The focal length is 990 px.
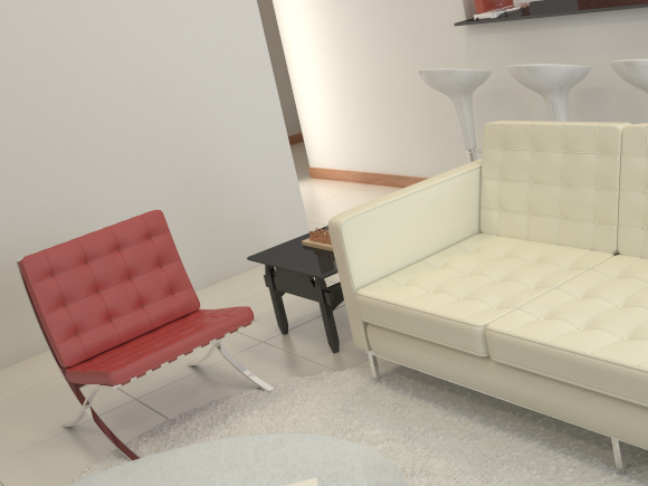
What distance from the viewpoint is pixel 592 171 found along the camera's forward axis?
3855 millimetres

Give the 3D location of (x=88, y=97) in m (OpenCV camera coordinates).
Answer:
(-1.32, -0.82, 5.58)

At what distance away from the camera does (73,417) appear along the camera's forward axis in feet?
15.2

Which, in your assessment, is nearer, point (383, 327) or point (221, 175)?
point (383, 327)

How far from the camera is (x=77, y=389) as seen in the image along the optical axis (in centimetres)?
431

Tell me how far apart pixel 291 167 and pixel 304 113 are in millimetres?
2045

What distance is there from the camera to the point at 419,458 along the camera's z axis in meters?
3.54

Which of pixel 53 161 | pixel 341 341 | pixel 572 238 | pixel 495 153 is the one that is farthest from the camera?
pixel 53 161

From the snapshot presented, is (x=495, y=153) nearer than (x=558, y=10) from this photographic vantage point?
Yes

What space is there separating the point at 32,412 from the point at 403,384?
184 cm

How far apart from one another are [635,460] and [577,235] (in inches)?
41.1

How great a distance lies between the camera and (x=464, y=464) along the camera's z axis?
3431mm

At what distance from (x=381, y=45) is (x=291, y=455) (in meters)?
4.70

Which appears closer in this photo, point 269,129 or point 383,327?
point 383,327

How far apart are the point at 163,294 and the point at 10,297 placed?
1.33m

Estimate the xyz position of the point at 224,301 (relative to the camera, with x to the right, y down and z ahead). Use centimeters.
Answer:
(-58, 33, 579)

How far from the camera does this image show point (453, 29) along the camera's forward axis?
21.1ft

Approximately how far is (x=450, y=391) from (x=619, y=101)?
7.73ft

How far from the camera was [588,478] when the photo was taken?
3.17 metres

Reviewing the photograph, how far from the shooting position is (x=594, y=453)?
10.9 ft

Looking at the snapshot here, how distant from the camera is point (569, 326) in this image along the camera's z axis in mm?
3277

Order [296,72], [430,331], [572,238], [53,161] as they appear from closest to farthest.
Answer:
1. [430,331]
2. [572,238]
3. [53,161]
4. [296,72]

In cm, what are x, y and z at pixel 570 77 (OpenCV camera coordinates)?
(131, -88, 519)
